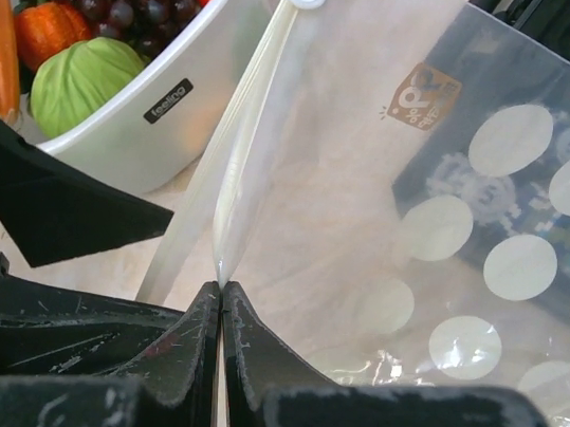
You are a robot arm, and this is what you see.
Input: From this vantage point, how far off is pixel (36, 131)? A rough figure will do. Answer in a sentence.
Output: Pixel (36, 131) has a depth from the camera of 35 cm.
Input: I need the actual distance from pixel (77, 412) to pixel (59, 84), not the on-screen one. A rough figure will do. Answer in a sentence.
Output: Measured in 3D, the distance from pixel (77, 412) to pixel (59, 84) is 36 cm.
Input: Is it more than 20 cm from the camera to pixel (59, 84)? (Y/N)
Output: Y
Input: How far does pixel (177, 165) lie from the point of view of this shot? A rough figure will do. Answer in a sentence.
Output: From the viewpoint of this photo, pixel (177, 165) is 43 cm away.
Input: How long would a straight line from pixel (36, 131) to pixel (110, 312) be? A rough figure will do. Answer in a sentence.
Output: distance from pixel (36, 131) to pixel (110, 312) is roughly 27 cm
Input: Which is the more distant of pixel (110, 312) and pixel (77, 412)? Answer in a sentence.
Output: Checking pixel (110, 312) against pixel (77, 412), the farther from the camera turns out to be pixel (110, 312).
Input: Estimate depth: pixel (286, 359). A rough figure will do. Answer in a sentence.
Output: From where the picture was taken, pixel (286, 359) is about 9 cm away.
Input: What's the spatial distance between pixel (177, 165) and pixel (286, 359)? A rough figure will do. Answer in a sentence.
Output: As the crow flies, pixel (177, 165) to pixel (286, 359) is 36 cm.
